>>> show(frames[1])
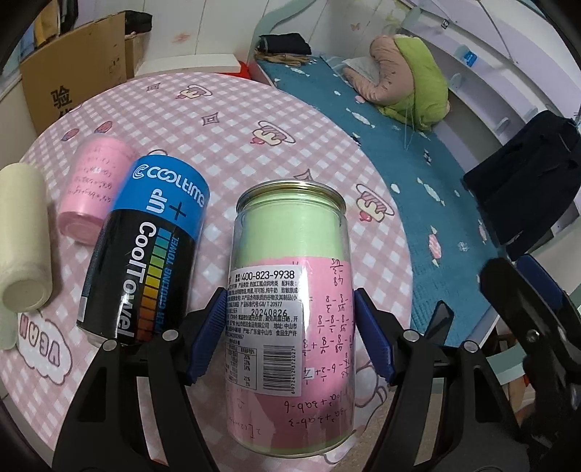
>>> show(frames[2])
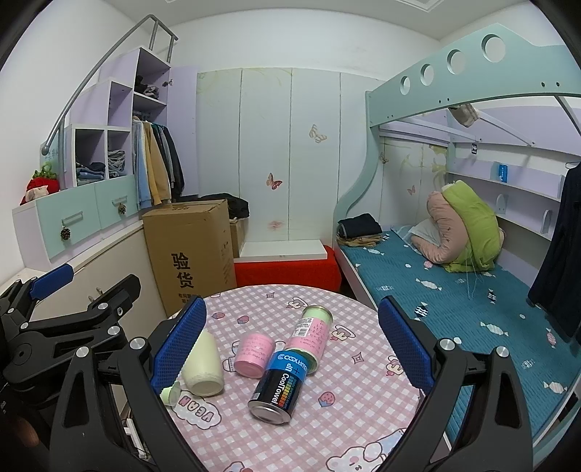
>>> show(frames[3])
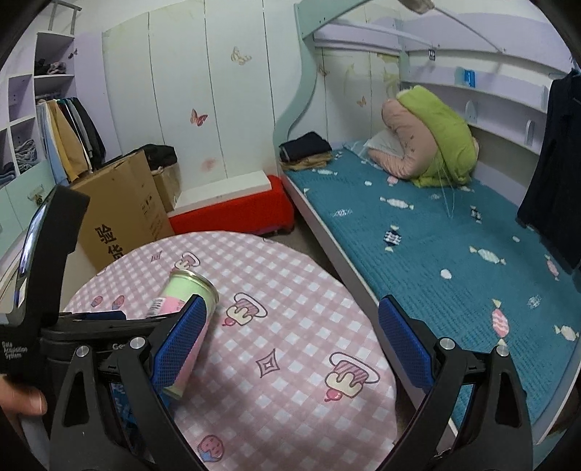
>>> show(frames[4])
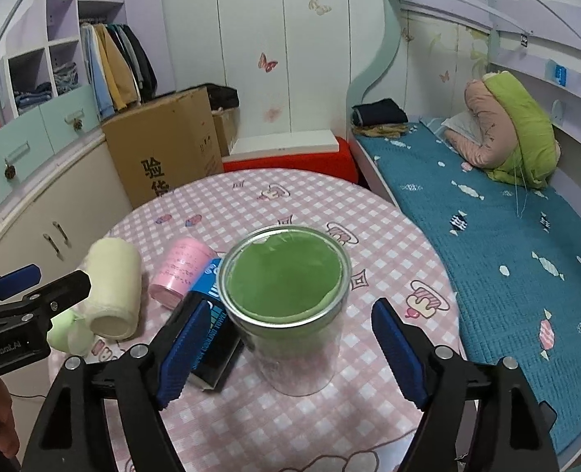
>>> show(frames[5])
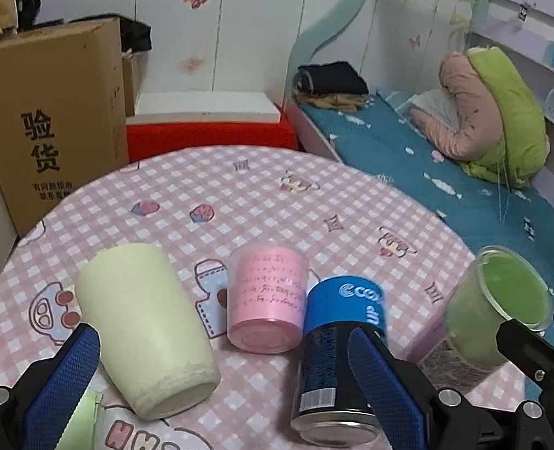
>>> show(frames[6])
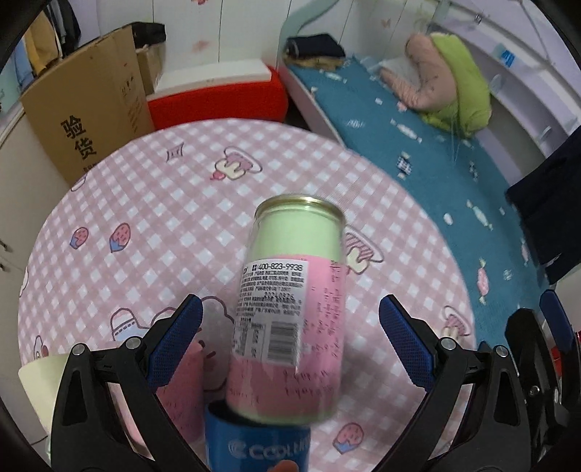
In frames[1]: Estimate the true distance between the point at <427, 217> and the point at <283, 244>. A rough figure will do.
The real-world distance between the point at <427, 217> and the point at <283, 244> is approximately 81 cm.

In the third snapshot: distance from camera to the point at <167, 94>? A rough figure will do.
From the lens, the point at <167, 94> is about 110 cm away.

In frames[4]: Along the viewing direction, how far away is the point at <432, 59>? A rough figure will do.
The image puts the point at <432, 59> at a depth of 120 cm.

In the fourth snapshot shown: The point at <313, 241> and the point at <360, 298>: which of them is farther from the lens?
Comparing how far the point at <313, 241> and the point at <360, 298> are from the camera, the farther is the point at <360, 298>.

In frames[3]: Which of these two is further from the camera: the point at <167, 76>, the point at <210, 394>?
Comparing the point at <167, 76> with the point at <210, 394>, the object at greater depth is the point at <167, 76>.

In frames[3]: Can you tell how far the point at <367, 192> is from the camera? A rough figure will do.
The estimated depth of the point at <367, 192> from the camera is 106 cm.

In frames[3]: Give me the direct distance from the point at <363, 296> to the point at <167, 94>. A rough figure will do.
The point at <167, 94> lies at a distance from the point at <363, 296> of about 160 cm.

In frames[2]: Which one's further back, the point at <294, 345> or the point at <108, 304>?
Of the point at <294, 345> and the point at <108, 304>, the more remote from the camera is the point at <294, 345>.

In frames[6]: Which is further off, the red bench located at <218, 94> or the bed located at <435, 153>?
For the red bench located at <218, 94> versus the bed located at <435, 153>, the deeper object is the red bench.

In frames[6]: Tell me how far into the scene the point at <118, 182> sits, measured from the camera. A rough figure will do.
In camera coordinates, the point at <118, 182> has a depth of 20 cm.

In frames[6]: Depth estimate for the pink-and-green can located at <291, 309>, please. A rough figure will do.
The pink-and-green can located at <291, 309> appears at a camera distance of 10 cm.

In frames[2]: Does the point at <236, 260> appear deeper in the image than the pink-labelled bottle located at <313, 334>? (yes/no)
Yes.

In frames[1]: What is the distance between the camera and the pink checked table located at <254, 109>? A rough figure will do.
The camera sees the pink checked table located at <254, 109> at a depth of 27 cm.

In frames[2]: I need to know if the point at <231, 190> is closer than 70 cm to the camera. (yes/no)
No.

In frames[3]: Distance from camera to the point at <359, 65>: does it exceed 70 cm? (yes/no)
Yes.

